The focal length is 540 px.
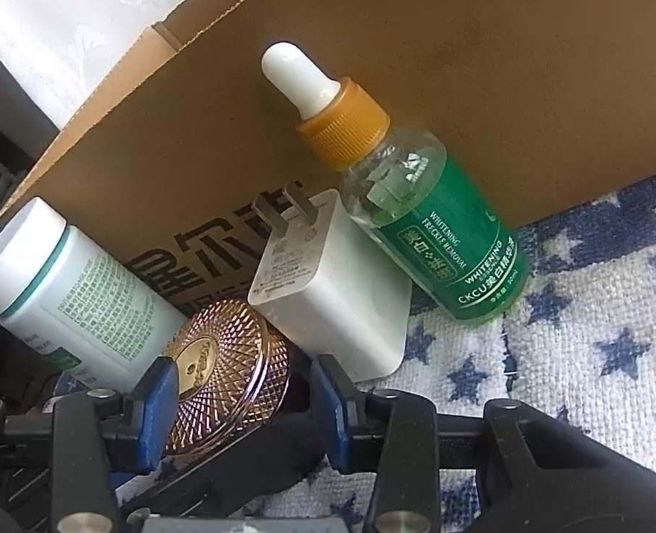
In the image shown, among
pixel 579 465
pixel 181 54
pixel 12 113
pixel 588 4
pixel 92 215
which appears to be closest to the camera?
pixel 579 465

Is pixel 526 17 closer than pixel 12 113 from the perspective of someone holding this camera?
Yes

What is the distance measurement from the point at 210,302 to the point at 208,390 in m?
0.101

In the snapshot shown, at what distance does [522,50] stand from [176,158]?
0.112 m

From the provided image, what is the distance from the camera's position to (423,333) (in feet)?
0.564

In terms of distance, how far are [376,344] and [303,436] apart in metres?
0.041

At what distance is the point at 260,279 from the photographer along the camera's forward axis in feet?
0.535

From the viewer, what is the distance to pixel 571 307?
0.455ft

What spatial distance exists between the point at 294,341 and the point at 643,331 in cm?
9.8

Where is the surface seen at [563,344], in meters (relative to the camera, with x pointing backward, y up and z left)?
(-0.135, -0.021, -0.063)

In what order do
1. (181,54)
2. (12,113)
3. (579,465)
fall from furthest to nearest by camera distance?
(12,113), (181,54), (579,465)

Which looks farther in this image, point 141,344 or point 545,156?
point 141,344

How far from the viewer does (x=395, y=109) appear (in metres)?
0.143

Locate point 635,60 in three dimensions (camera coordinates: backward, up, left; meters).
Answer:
(-0.119, 0.051, -0.083)

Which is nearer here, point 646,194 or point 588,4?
point 588,4

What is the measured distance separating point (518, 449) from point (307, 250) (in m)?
0.092

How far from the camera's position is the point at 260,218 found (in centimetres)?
18.8

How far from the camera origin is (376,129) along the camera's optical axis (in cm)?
12.7

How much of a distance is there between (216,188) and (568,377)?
12.4 cm

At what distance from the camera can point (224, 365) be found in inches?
5.56

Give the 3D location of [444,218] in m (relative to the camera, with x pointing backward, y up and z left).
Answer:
(-0.135, 0.012, -0.030)

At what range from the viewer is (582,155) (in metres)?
0.146

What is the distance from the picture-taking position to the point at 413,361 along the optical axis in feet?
0.553
